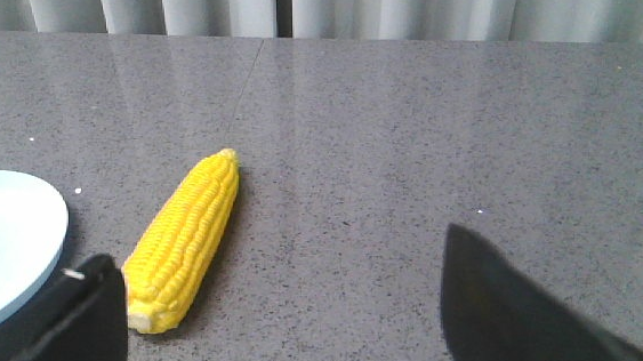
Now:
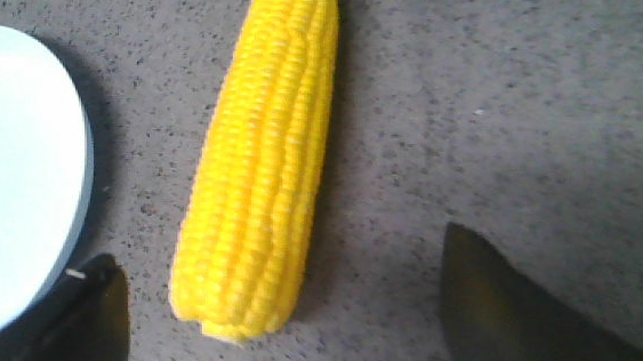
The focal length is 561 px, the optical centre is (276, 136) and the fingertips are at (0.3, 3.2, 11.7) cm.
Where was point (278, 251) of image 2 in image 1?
[185, 267]
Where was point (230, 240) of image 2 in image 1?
[160, 254]
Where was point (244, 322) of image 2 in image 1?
[158, 297]
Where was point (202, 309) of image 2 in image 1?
[135, 288]
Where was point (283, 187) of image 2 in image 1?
[195, 240]
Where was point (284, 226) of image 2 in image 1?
[191, 257]
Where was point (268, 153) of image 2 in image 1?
[189, 222]
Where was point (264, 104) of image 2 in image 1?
[192, 202]
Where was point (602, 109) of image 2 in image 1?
[369, 245]
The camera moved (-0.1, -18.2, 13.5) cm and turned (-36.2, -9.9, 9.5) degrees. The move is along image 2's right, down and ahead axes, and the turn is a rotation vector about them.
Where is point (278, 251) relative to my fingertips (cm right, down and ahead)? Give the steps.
In image 1: (185, 267)
Lens distortion: small
With the camera's turn undone = (185, 267) rotated by (36.2, 9.9, -9.5) degrees = (276, -96)
Shift in y = -96 - 251 = -347 px
Pixels from centre = -96 - 136 = -232 px
Depth = (focal length * move down - pixels from centre * move ahead) / shift = (561 * (-18.2) - (-232) * 13.5) / (-347) = (-10210.2 - (-3132)) / (-347) = -7078.2 / (-347) = 20.4 cm
Right of the camera = (x - centre x) * depth / focal length = (278 - 276) * 20.4 / 561 = 0.1 cm
Down from the camera = (y - centre y) * depth / focal length = (251 - 136) * 20.4 / 561 = 4.2 cm
From the fingertips = (right, down, depth) - fingertips = (0.1, 4.2, 20.4) - (0.3, 3.2, 11.7) = (-0.2, 1.0, 8.7) cm
Between the fingers? no
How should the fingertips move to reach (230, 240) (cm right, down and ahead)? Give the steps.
In image 1: (160, 254)
Lens distortion: small
With the camera's turn undone = (160, 254) rotated by (36.2, 9.9, -9.5) degrees = (248, -105)
Shift in y = -105 - 240 = -345 px
Pixels from centre = -105 - 136 = -241 px
Depth = (focal length * move down - pixels from centre * move ahead) / shift = (561 * (-18.2) - (-241) * 13.5) / (-345) = (-10210.2 - (-3253.5)) / (-345) = -6956.7 / (-345) = 20.2 cm
Right of the camera = (x - centre x) * depth / focal length = (230 - 276) * 20.2 / 561 = -1.7 cm
Down from the camera = (y - centre y) * depth / focal length = (240 - 136) * 20.2 / 561 = 3.7 cm
From the fingertips = (right, down, depth) - fingertips = (-1.7, 3.7, 20.2) - (0.3, 3.2, 11.7) = (-2.0, 0.5, 8.5) cm
Between the fingers? no
